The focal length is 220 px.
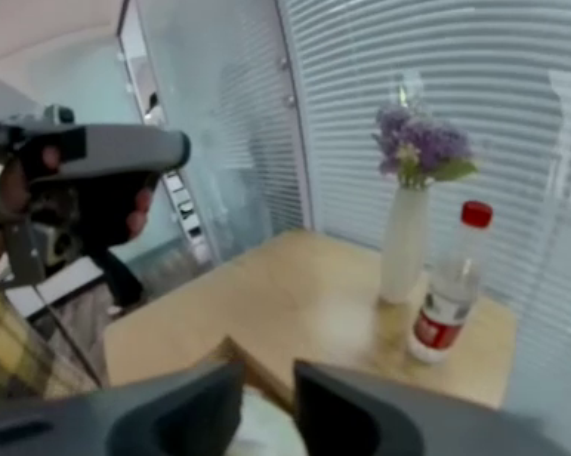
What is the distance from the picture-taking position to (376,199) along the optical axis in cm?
49.4

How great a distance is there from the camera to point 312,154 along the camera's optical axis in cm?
58.1

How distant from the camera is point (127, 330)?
0.36 meters

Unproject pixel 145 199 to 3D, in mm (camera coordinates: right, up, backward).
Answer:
(-101, 23, -144)

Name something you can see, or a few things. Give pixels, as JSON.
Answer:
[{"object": "tissues", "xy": [268, 452]}]

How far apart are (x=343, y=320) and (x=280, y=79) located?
0.58 m

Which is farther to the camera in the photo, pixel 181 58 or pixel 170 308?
pixel 181 58

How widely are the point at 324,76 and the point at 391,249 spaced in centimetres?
38.6

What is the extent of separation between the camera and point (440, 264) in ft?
0.78

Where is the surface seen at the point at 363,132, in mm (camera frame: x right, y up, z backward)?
(164, 201, -450)

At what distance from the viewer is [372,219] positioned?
20.74 inches

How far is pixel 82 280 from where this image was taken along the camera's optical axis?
184.1 centimetres

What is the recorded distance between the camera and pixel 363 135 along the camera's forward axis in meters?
0.45

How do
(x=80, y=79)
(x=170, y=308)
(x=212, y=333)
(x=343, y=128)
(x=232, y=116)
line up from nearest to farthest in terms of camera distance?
(x=212, y=333), (x=170, y=308), (x=343, y=128), (x=232, y=116), (x=80, y=79)

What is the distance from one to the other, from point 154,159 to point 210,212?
3.920 ft

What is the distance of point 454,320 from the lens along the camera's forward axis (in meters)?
0.22

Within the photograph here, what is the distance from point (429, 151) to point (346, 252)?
0.36 metres

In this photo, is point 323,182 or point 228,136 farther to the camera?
point 228,136
